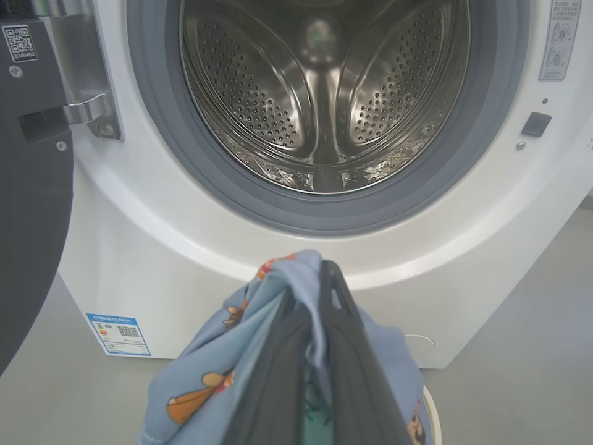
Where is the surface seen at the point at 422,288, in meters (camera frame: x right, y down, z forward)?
(0.165, 0.087, 0.390)

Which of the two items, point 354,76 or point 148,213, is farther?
point 354,76

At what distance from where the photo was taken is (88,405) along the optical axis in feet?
1.50

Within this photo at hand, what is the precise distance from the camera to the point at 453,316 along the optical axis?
430mm

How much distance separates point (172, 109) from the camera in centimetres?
26.8

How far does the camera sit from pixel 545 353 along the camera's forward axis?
1.953 ft

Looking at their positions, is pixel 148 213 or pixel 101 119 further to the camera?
pixel 148 213

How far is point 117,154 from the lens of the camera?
0.30m

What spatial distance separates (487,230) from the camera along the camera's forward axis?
0.33 metres

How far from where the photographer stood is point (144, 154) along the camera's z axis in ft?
0.98

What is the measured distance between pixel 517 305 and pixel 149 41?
0.87 m

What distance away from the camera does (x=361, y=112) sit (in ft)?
1.91

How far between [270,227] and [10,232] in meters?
0.21

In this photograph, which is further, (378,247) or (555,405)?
(555,405)

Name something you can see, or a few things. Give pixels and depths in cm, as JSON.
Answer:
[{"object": "washing machine door", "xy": [23, 217], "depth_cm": 22.0}, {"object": "grey rubber gasket", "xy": [172, 117], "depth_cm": 27.3}]

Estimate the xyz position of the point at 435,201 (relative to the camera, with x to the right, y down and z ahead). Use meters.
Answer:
(0.156, -0.022, 0.327)

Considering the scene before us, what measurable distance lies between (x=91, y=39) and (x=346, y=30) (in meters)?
0.41
